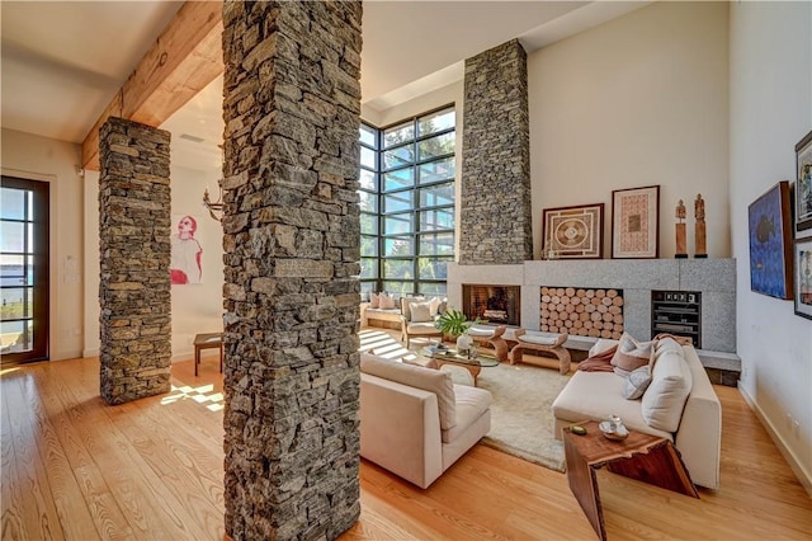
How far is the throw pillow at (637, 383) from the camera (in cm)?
257.6
